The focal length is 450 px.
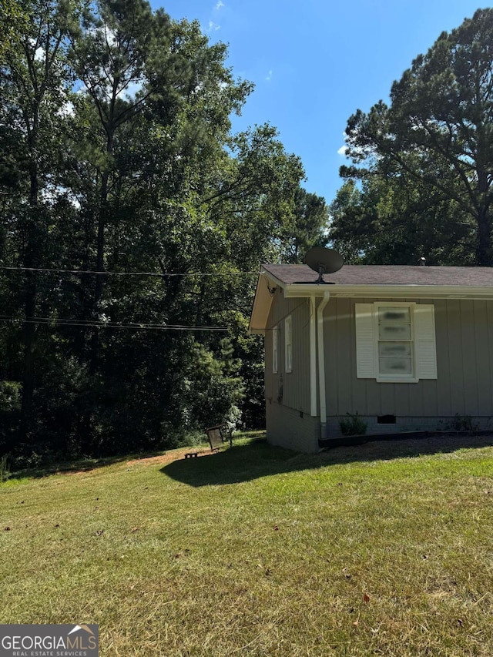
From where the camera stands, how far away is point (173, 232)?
16594 mm

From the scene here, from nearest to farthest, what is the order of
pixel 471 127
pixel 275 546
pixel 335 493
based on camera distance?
1. pixel 275 546
2. pixel 335 493
3. pixel 471 127

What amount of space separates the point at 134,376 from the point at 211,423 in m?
3.65

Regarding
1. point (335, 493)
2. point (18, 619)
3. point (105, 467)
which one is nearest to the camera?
point (18, 619)

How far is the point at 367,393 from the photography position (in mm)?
7777

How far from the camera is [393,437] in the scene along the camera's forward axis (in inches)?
288

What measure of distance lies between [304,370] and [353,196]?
3233cm

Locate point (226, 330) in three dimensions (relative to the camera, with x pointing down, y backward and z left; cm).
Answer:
(11, -2058, 93)

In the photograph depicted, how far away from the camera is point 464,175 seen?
908 inches

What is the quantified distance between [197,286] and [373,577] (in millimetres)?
18212

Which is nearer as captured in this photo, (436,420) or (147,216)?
(436,420)

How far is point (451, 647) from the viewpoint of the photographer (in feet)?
7.06

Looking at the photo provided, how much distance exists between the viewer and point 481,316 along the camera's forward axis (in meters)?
8.00

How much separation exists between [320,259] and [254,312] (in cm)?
610

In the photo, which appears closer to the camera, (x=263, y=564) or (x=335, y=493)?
(x=263, y=564)

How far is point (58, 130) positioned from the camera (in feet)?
58.6

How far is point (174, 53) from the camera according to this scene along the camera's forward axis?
2048 cm

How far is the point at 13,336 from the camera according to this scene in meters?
17.2

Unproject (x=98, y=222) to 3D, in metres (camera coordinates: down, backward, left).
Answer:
(-4.29, -18.28, 6.00)

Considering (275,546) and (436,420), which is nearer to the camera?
(275,546)

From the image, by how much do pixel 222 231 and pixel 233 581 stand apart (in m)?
16.2

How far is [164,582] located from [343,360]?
546 cm

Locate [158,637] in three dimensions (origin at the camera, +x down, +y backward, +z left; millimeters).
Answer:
(1662, -2420, 475)
